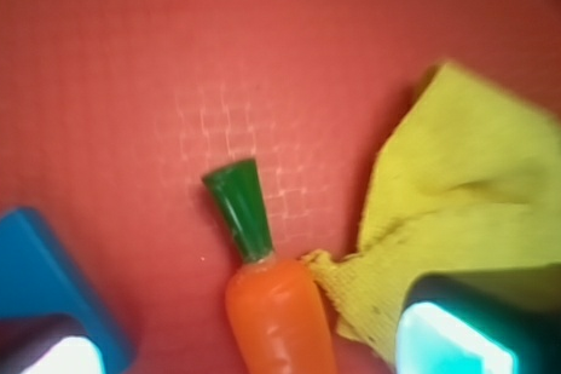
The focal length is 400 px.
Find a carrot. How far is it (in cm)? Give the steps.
Location: (276, 312)
Endpoints: (236, 339), (323, 310)
Apparent size = √((323 − 236)² + (339 − 310)²) = 92 px
True size ≈ 2.8 cm
Depth = focal length × true size / apparent size = 400 × 2.8 / 92 = 12.2 cm
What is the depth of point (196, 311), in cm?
13.5
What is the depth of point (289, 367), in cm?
11.7
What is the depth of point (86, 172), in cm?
13.4
